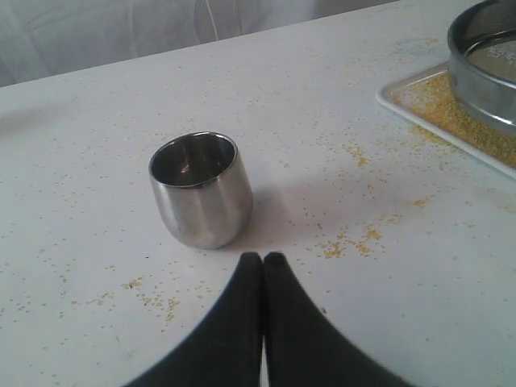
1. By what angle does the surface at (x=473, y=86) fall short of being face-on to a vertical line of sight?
approx. 84°
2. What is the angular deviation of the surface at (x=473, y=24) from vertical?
approx. 1°
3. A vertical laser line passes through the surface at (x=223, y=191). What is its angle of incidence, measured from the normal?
approx. 86°
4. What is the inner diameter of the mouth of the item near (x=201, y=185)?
approx. 6cm
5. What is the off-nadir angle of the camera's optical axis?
approx. 49°
